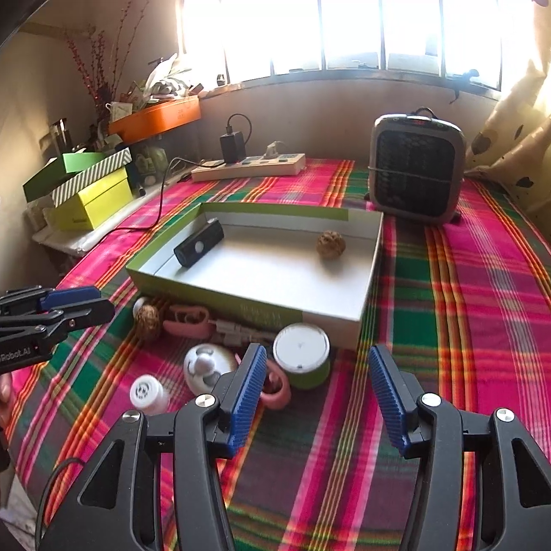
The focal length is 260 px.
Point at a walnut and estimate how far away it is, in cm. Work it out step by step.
Location: (329, 243)
Endpoints: (316, 245), (345, 245)
Size in the image = 345 − 316 = 29 px
Actual size ≈ 2.8 cm
Distance from the camera = focal length × actual size ÷ size in the image = 260 × 2.8 ÷ 29 = 25.1 cm
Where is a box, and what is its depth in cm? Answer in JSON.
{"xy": [266, 278], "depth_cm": 24.6}
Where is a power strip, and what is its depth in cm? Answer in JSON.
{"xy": [290, 163], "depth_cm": 45.5}
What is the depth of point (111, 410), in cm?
14.4
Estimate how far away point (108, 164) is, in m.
0.40
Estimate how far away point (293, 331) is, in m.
0.16
